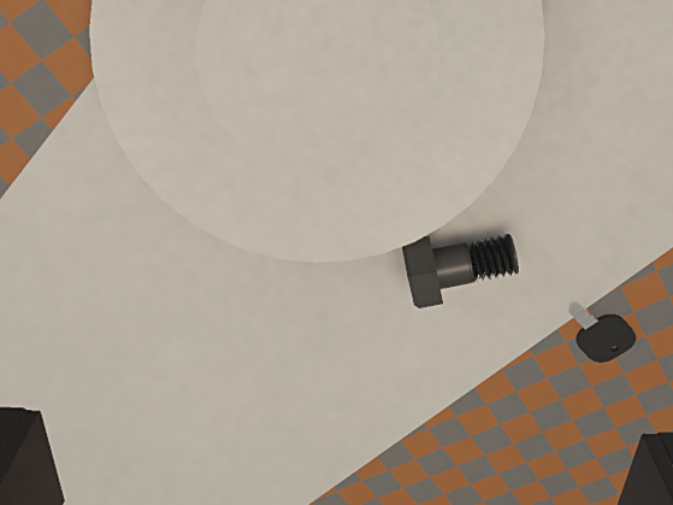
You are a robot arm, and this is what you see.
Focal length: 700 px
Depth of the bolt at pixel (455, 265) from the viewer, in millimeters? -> 318mm.
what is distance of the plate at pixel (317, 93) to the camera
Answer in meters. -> 0.296m.
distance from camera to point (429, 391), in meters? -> 0.390m.
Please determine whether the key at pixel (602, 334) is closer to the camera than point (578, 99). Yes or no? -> No.
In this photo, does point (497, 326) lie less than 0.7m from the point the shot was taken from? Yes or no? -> Yes.
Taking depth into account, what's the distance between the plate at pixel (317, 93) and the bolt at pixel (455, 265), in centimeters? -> 9.9cm.
